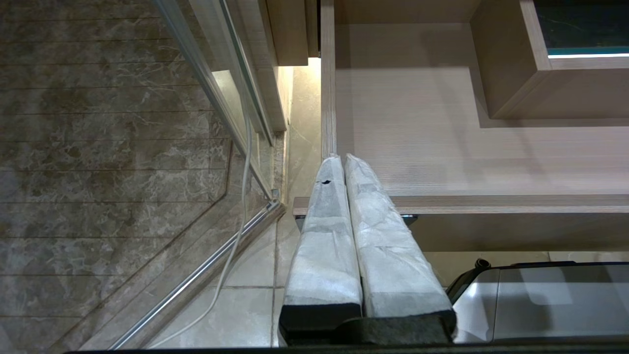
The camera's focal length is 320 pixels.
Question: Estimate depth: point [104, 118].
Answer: 76.0 centimeters

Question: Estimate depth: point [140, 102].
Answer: 77.5 centimeters

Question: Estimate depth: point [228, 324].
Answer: 60.0 centimeters

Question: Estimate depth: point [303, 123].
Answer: 77.1 centimeters

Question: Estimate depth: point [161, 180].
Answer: 69.4 centimeters

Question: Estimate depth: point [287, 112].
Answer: 72.2 centimeters

